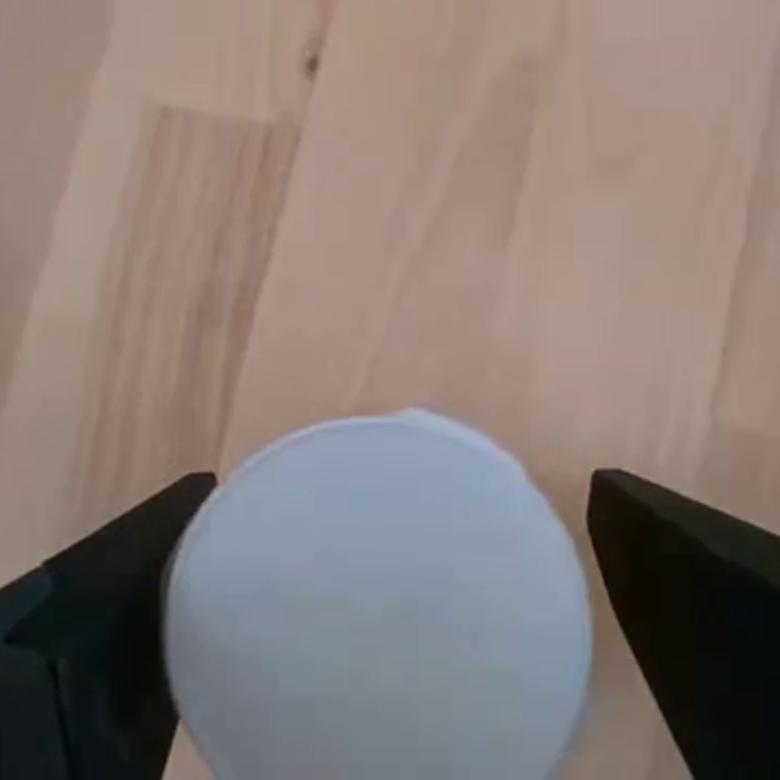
Query: how far the cap @ (375, 586) from gripper fingers
In mm, please. Digits only.
Result: 37
